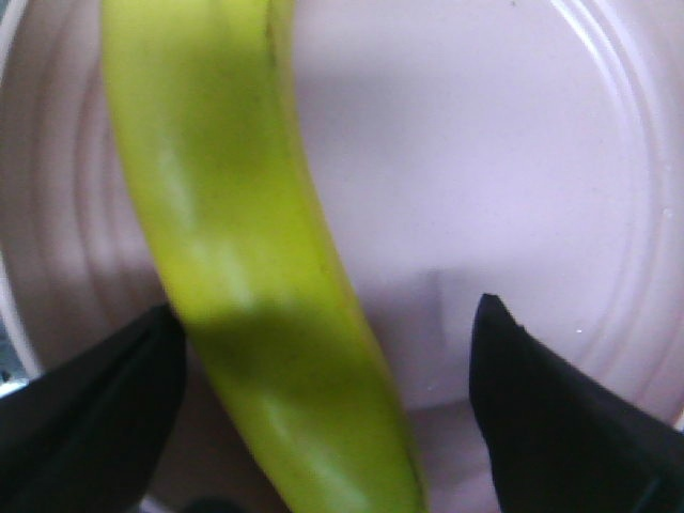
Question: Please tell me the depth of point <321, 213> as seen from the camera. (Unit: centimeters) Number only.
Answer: 11.9

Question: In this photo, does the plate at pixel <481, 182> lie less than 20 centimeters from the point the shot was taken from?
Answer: Yes.

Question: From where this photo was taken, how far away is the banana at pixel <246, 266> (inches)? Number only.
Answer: 3.9

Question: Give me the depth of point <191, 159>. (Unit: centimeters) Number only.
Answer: 9.7

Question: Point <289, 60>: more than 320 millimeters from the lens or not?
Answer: No.

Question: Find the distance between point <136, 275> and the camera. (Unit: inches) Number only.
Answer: 5.1

